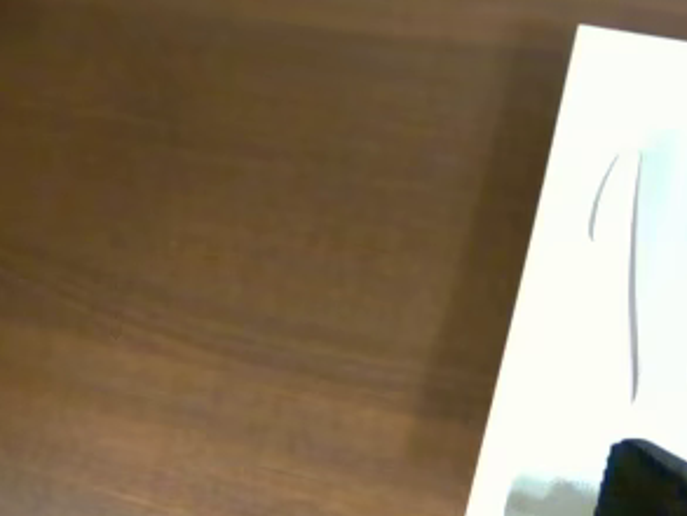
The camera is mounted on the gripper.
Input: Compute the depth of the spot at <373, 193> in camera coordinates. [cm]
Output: About 55 centimetres.
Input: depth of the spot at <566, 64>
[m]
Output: Somewhere near 0.56 metres.
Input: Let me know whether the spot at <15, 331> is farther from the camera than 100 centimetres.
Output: no
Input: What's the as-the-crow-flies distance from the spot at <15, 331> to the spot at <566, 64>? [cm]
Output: Just about 45 centimetres.
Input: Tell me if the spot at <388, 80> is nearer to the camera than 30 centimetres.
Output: no
